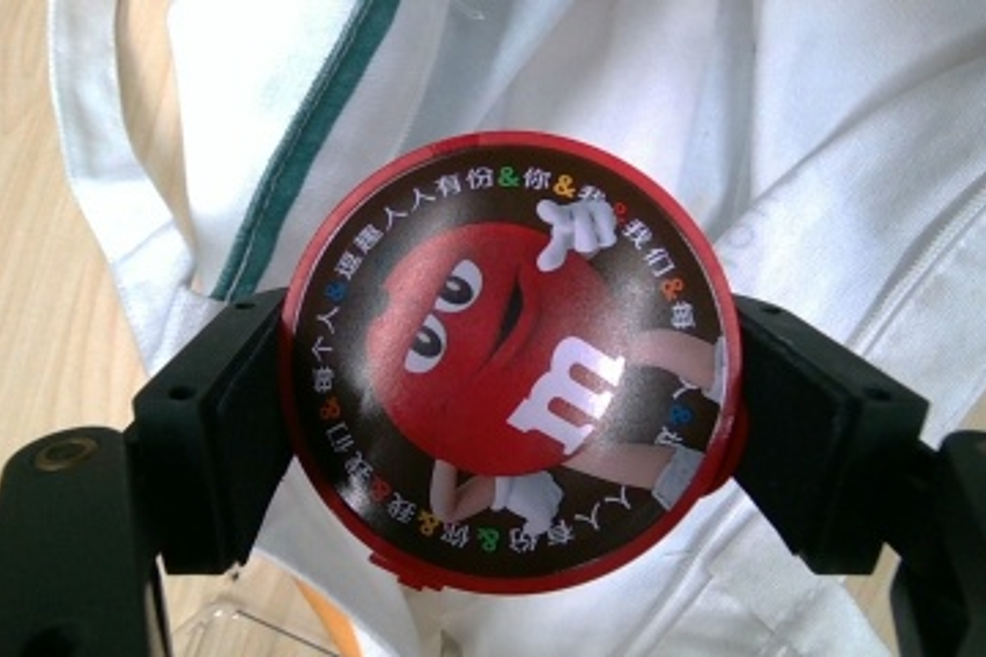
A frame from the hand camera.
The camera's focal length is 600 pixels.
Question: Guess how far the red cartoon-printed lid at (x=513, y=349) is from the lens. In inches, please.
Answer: ~3.0 in.

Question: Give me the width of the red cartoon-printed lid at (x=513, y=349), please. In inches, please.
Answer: ~2.3 in.

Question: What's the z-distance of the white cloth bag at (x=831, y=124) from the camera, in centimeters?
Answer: ~19.3 cm.

